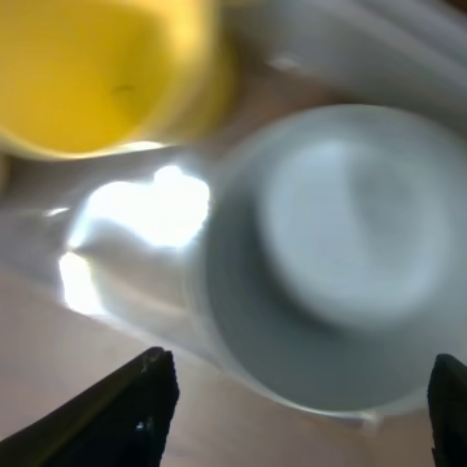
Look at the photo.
- What's the sideways correction so the jaws line up with the yellow cup?
A: 7.7 centimetres to the left
B: 7.7 centimetres to the right
- A
- How much further along its pointing direction must the tool tip go to reach the level of the yellow cup?
A: 7.0 centimetres
B: 13.6 centimetres
- A
